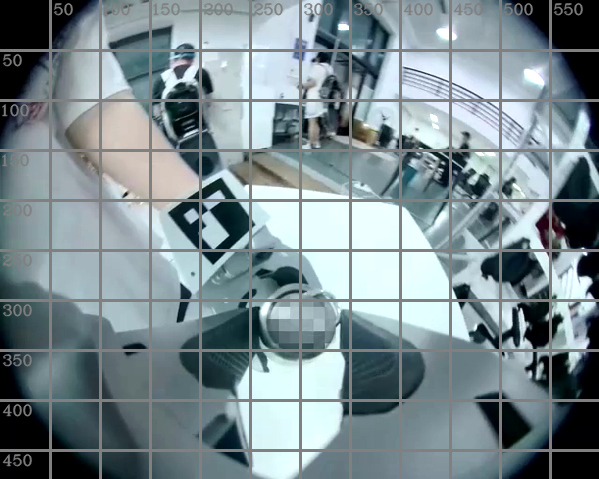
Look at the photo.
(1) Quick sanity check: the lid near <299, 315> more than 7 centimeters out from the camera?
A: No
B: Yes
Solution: B
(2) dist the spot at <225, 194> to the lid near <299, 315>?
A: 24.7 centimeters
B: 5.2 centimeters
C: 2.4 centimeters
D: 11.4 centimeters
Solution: D
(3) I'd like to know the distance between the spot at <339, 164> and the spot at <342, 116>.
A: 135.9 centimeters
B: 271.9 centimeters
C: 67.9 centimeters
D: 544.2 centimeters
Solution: B
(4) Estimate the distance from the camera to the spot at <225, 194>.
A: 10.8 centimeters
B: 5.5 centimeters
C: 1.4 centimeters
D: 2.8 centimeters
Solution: A
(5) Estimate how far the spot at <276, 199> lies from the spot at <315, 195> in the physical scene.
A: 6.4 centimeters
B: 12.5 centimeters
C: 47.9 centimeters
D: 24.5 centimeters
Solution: B
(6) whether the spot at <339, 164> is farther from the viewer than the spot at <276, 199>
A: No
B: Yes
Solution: B
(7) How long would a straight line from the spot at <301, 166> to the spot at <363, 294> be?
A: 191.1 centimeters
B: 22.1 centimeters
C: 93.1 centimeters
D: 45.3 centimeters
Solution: A
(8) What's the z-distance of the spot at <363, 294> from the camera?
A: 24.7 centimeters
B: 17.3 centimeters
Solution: A
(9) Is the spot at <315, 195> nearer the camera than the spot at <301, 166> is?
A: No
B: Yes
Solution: B
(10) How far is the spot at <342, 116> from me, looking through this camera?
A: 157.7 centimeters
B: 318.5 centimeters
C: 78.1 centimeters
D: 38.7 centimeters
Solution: B
